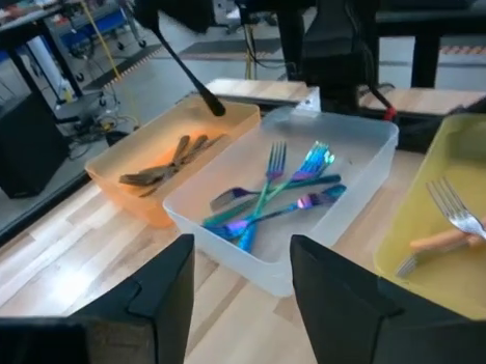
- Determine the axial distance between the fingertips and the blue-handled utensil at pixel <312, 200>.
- 295 mm
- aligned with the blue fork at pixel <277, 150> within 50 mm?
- No
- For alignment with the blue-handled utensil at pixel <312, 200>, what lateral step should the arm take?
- Right 113 mm
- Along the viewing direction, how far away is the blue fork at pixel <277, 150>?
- 531 mm
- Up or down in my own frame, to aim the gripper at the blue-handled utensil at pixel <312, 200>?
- Down
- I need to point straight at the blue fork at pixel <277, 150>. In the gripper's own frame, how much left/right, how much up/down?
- Right 91 mm and down 68 mm
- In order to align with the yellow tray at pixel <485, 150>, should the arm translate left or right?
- Right
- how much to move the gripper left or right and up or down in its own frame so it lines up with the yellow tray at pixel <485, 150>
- Right 305 mm and down 34 mm
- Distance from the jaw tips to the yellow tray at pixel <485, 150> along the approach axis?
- 282 mm
